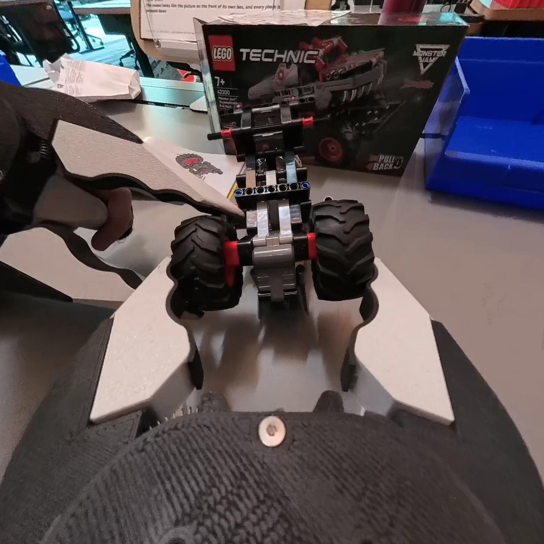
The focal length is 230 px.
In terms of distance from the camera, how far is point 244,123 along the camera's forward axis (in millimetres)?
179

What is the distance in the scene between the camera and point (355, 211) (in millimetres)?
116

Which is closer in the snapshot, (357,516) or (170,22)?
(357,516)

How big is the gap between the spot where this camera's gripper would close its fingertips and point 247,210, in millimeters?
36

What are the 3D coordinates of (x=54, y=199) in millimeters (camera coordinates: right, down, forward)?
(-128, -43, 135)

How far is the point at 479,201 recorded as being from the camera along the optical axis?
273 millimetres

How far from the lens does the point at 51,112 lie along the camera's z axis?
4.54 inches

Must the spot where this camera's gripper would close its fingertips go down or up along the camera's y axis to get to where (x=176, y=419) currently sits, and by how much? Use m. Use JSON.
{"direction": "down", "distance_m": 0.048}

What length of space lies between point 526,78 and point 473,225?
1.081 ft

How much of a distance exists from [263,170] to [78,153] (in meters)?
0.116

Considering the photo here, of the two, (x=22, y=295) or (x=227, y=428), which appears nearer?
(x=227, y=428)

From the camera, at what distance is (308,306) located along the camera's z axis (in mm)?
192

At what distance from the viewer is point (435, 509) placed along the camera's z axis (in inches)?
1.56

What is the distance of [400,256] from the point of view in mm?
226

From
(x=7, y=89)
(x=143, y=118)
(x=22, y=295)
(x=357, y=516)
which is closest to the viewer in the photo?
(x=357, y=516)

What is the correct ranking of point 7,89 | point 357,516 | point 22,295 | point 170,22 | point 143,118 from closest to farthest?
point 357,516
point 7,89
point 22,295
point 170,22
point 143,118

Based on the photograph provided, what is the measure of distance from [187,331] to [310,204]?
5.00 inches

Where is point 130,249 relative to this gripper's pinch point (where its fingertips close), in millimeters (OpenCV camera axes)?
(-149, -9, 88)

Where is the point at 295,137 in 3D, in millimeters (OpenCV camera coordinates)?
(19, -109, 185)

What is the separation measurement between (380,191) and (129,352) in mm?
313

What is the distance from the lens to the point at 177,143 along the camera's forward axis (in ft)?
1.269

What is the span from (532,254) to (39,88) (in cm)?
39.3

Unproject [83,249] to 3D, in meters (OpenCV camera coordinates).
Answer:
(-0.104, -0.013, 0.126)

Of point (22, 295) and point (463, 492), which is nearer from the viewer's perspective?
point (463, 492)

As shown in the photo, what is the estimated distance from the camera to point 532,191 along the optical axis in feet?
0.778

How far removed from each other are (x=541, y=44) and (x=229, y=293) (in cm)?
57.7

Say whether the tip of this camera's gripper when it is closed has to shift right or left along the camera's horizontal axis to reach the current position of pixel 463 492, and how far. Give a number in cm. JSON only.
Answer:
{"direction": "right", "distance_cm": 3.6}
